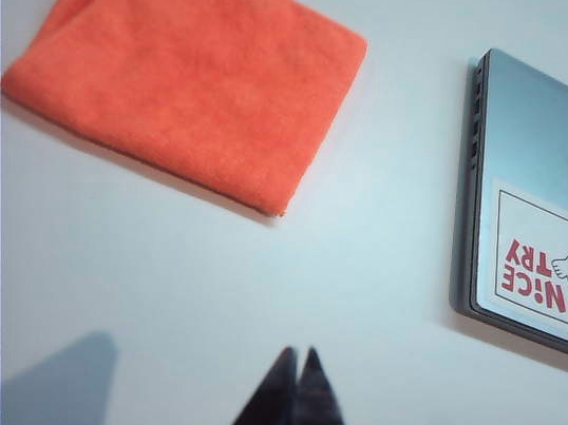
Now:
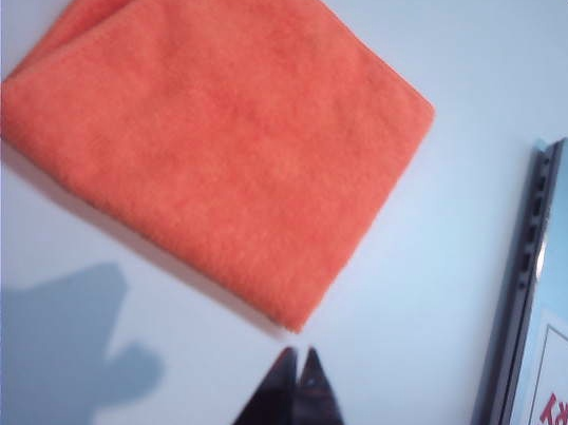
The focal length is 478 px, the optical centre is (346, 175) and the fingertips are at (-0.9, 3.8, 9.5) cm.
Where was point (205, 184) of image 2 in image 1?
[182, 115]
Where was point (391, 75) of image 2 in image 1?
[322, 19]
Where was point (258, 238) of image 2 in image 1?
[233, 148]
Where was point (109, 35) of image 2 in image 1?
[86, 21]
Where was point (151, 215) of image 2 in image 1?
[145, 140]
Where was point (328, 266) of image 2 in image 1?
[296, 162]
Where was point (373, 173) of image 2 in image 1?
[320, 93]
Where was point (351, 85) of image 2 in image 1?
[289, 32]
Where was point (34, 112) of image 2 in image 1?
[41, 79]
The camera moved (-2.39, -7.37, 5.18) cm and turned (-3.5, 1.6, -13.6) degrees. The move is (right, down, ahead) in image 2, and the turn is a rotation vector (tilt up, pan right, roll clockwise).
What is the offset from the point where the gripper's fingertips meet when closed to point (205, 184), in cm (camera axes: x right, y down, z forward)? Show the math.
In image 1: (182, 115)
Lens distortion: small
Without the rotation = (182, 115) rotated by (3.5, -1.6, 13.6) degrees = (188, 45)
Shift in y = 45 - 184 = -139 px
Pixels from centre = 45 - 175 = -130 px
Depth = (focal length * move down - pixels from centre * move ahead) / shift = (478 * (-7.37) - (-130) * 5.18) / (-139) = (-3522.86 - (-673.4)) / (-139) = -2849.46 / (-139) = 20.5 cm
Right of the camera = (x - centre x) * depth / focal length = (205 - 346) * 20.5 / 478 = -6.0 cm
Down from the camera = (y - centre y) * depth / focal length = (184 - 175) * 20.5 / 478 = 0.4 cm
From the fingertips = (right, down, depth) - fingertips = (-6.0, 0.4, 20.5) - (-0.9, 3.8, 9.5) = (-5.1, -3.4, 11.0) cm
Between the fingers? no
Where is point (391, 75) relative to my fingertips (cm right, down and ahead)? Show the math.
In image 1: (322, 19)
Lens distortion: small
Without the rotation = (322, 19) rotated by (3.5, -1.6, 13.6) degrees = (350, -17)
Shift in y = -17 - 75 = -92 px
Pixels from centre = -17 - 175 = -192 px
Depth = (focal length * move down - pixels from centre * move ahead) / shift = (478 * (-7.37) - (-192) * 5.18) / (-92) = (-3522.86 - (-994.56)) / (-92) = -2528.3 / (-92) = 27.5 cm
Right of the camera = (x - centre x) * depth / focal length = (391 - 346) * 27.5 / 478 = 2.6 cm
Down from the camera = (y - centre y) * depth / focal length = (75 - 175) * 27.5 / 478 = -5.8 cm
From the fingertips = (right, down, depth) - fingertips = (2.6, -5.8, 27.5) - (-0.9, 3.8, 9.5) = (3.5, -9.6, 18.0) cm
Between the fingers? no
